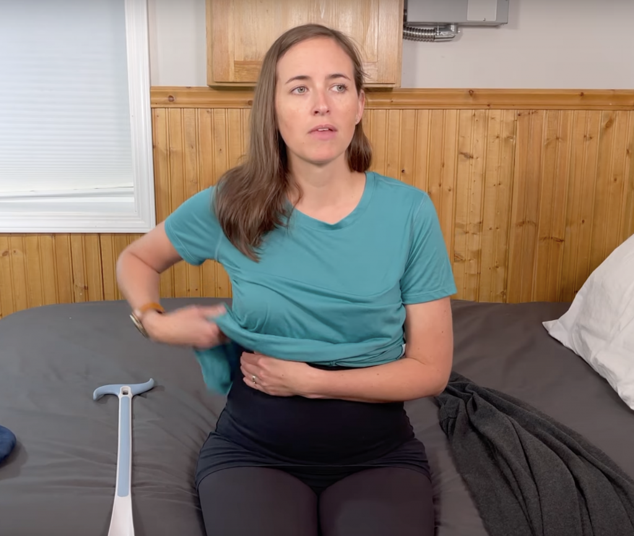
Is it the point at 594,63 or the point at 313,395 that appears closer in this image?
the point at 313,395

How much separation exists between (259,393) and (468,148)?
172cm

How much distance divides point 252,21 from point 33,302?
4.51 feet

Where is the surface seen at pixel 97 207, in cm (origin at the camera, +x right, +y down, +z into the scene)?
(-86, -24, 283)

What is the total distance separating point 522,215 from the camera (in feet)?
9.10

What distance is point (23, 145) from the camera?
279 centimetres

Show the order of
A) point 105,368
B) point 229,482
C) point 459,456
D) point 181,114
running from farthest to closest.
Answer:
1. point 181,114
2. point 105,368
3. point 459,456
4. point 229,482

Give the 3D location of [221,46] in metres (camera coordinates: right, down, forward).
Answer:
(-0.33, -0.76, 2.48)

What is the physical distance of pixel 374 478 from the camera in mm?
1182

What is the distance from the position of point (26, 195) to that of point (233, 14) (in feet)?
3.59

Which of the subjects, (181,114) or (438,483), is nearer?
(438,483)

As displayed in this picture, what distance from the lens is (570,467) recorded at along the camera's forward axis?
1.28 meters

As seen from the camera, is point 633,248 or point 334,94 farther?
point 633,248

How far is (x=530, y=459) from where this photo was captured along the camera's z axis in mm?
1301

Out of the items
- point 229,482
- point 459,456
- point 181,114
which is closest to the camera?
point 229,482

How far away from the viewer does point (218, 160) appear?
2697mm

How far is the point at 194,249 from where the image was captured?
4.60ft

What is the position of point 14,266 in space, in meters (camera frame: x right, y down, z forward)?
(-1.17, 0.00, 2.79)

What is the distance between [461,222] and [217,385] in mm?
1651

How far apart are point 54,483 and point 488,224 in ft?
6.41

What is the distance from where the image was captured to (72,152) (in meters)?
2.81

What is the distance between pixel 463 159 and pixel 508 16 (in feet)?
1.75

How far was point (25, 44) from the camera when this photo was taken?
2.70 meters
